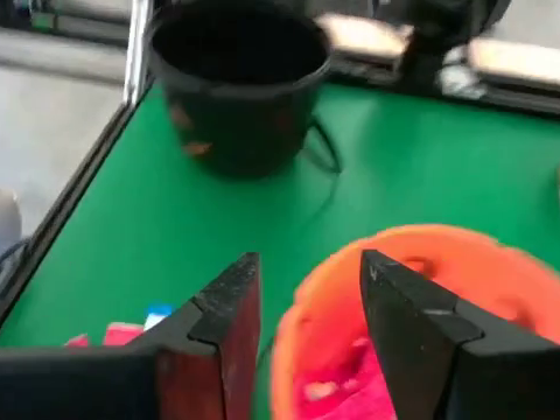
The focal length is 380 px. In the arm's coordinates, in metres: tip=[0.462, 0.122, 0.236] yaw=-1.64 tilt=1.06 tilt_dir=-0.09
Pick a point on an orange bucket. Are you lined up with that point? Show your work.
Orange bucket: pixel (488, 272)
Where the gripper would land if lowered straight down: (288, 375)
Offset right in the image ≈ 0.128 m
Offset up in the image ≈ 0.066 m
Image right, in the arm's axes = (cos(yaw), sin(yaw)) = (cos(-1.64), sin(-1.64)) = (-0.069, -0.998)
Image up, in the arm's axes = (-sin(yaw), cos(yaw)) = (0.998, -0.069)
Move = offset right × image right + offset up × image up = 0.128 × (-0.069, -0.998) + 0.066 × (0.998, -0.069) = (0.057, -0.132) m
Target = tip + move = (0.462, 0.122) + (0.057, -0.132) = (0.519, -0.010) m
Distance to move = √(0.057² + (-0.132)²) = 0.144 m
Lined up (within 0.02 m)? 0.144 ≥ 0.02, so no
